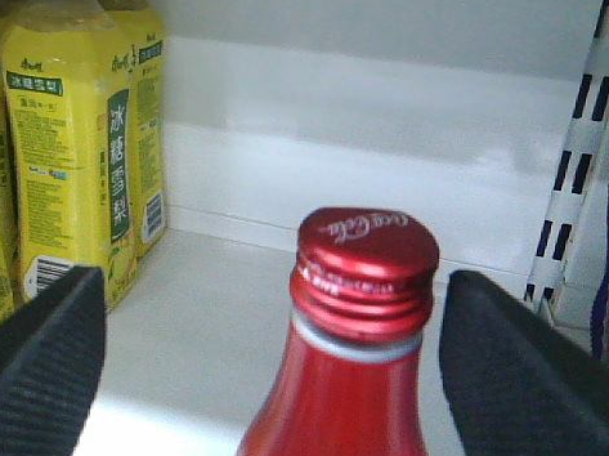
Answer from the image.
- What's the z-distance of the red cap from the camera?
- Measured from the camera, the red cap is 11.4 centimetres away.
- Does the red cap fit in 5 centimetres of space side to side? Return a boolean.
- True
